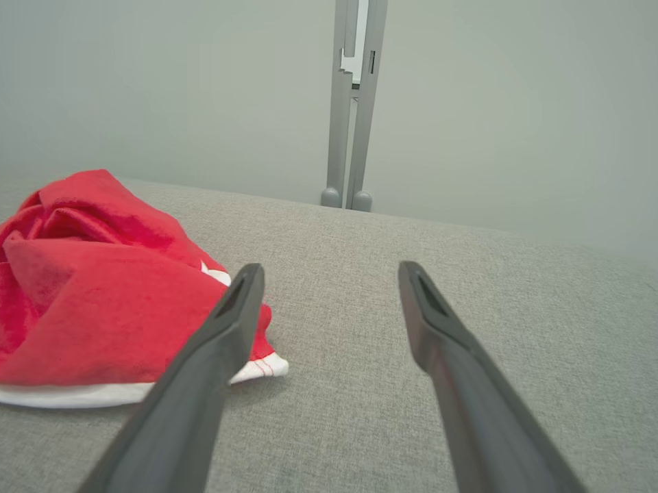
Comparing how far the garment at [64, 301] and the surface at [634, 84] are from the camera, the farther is the surface at [634, 84].
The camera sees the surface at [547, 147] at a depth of 609 millimetres.
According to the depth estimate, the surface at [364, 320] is 259 millimetres from the camera.
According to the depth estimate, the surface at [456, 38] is 544 millimetres from the camera.
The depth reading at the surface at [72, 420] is 183 millimetres.
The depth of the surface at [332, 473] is 175 millimetres.
